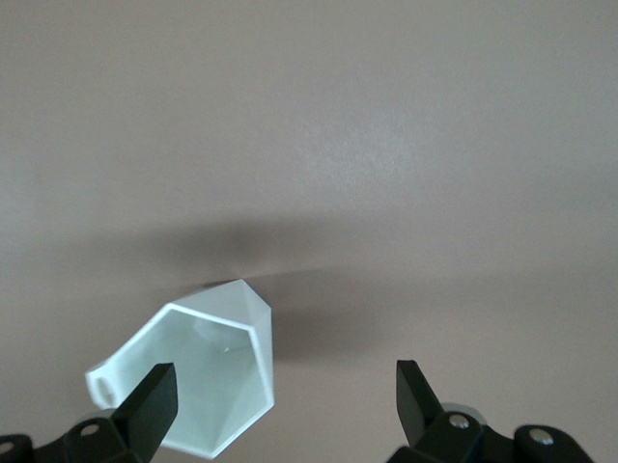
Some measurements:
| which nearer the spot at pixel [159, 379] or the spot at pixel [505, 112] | The spot at pixel [159, 379] |
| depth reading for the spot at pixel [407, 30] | 266 millimeters |
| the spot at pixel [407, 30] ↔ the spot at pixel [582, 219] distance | 195 millimeters |
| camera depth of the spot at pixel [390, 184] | 280 millimeters |
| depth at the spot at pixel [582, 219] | 283 millimeters |
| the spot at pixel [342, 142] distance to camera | 276 millimeters |
